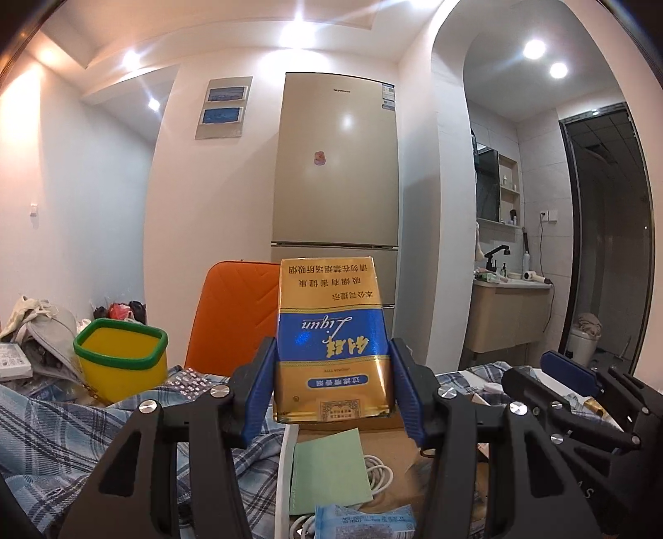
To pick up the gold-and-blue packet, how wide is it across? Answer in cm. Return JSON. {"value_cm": 5.1}
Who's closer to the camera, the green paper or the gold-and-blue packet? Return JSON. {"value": "gold-and-blue packet"}
